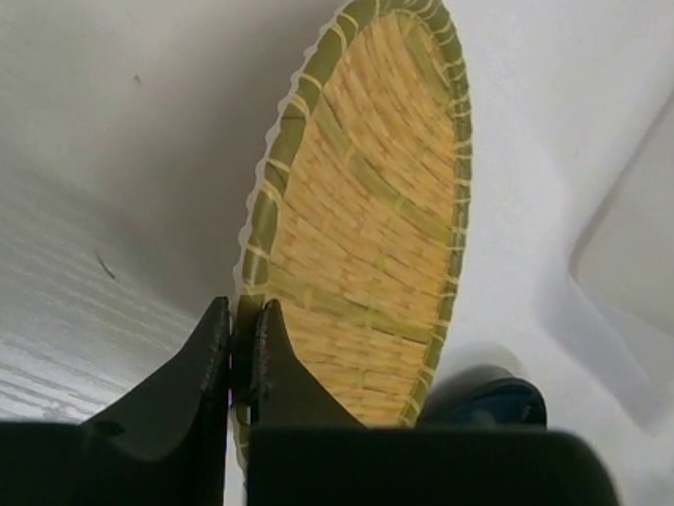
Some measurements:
- camera range to the woven tan plate near (375,218): 225mm.
- depth to the spot at (73,191): 174mm.
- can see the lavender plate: N.
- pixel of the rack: No rack visible.
- depth at the spot at (492,46): 268mm.
